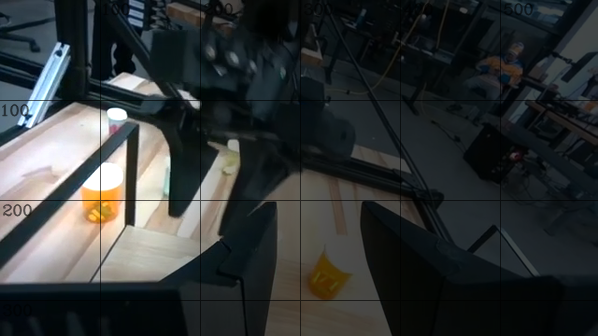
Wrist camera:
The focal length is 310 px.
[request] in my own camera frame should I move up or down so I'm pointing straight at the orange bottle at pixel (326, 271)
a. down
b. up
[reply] a. down
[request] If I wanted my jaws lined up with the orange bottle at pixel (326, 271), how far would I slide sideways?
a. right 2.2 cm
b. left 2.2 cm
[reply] a. right 2.2 cm
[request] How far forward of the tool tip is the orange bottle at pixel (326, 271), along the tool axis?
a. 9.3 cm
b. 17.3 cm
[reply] b. 17.3 cm
